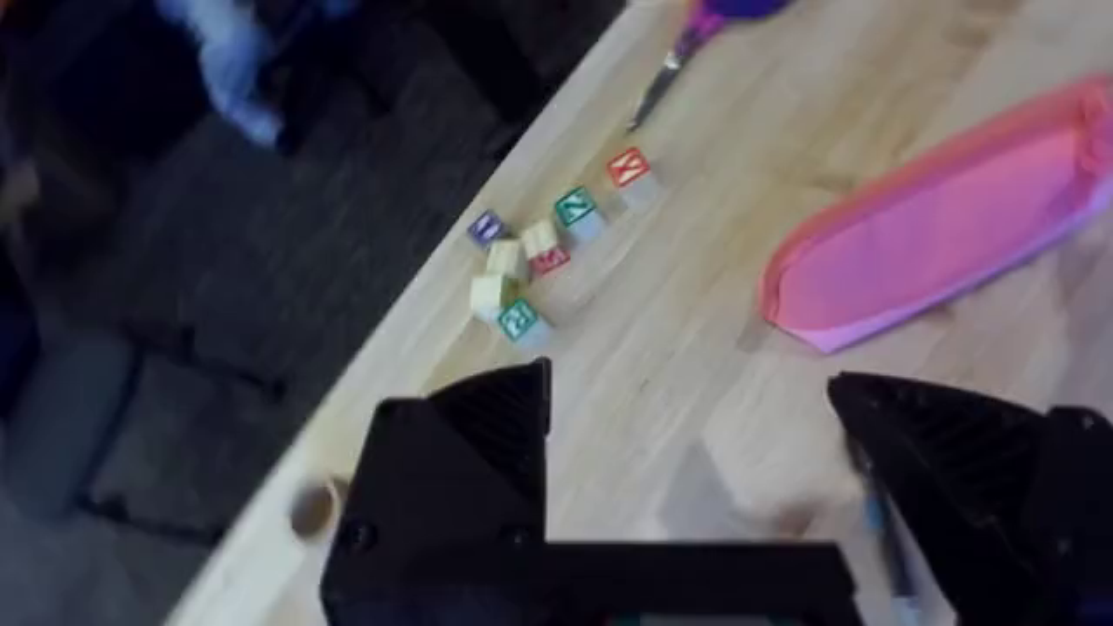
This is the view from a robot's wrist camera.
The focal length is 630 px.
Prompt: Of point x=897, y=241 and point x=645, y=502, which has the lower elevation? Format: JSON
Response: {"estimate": "point x=645, y=502"}

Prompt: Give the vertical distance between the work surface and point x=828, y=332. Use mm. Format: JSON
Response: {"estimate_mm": 32}

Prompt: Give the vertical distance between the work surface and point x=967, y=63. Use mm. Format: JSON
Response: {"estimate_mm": 0}

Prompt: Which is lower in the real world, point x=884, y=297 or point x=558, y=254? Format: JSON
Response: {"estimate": "point x=558, y=254"}

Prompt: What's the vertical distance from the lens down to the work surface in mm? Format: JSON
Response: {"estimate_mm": 458}

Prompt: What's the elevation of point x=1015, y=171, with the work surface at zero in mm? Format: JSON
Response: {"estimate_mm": 74}

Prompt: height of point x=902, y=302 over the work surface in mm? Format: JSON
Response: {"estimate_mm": 32}

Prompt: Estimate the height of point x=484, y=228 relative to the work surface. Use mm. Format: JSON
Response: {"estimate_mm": 32}

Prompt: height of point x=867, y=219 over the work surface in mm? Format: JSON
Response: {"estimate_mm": 87}

